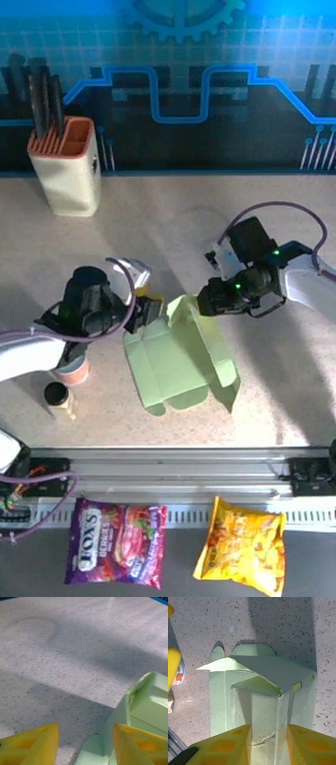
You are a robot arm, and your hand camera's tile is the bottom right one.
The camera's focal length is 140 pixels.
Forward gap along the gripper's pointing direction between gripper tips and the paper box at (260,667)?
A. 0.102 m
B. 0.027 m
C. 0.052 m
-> B
